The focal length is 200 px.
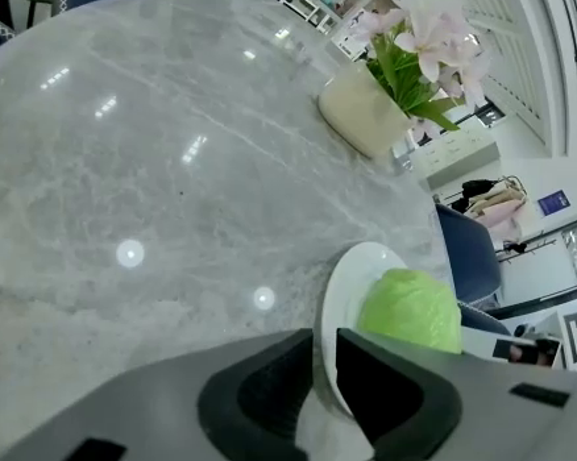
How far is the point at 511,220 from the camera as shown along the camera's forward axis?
1733 mm

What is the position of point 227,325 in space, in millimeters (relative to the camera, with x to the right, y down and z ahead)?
(-32, 48, 97)

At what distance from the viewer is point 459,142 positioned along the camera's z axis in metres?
2.596

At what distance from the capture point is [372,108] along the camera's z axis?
0.644 ft

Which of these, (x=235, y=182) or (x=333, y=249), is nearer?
(x=235, y=182)

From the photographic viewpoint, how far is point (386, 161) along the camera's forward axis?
0.310 metres

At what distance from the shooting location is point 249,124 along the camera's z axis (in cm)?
15.7

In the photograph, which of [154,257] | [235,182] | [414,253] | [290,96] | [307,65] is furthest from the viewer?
[307,65]

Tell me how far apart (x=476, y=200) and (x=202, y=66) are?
3.316 m

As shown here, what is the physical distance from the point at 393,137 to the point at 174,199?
25.7 cm

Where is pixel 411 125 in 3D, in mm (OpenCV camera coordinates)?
(158, -143, 216)

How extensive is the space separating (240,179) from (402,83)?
20.4 centimetres

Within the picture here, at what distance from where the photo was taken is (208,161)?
0.126 m

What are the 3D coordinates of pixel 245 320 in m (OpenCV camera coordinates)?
(-0.024, 0.048, 0.102)

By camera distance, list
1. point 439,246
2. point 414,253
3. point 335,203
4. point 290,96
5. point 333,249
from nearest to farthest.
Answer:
point 333,249 < point 335,203 < point 290,96 < point 414,253 < point 439,246

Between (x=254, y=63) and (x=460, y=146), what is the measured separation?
4025 millimetres

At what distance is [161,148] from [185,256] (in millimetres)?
68

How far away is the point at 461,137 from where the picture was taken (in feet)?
8.434

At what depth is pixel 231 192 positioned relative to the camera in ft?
0.416

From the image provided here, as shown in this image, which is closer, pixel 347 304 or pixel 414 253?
pixel 347 304

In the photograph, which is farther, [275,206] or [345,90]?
[345,90]

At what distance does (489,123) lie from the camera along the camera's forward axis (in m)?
2.500

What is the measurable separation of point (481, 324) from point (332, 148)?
46.1 cm
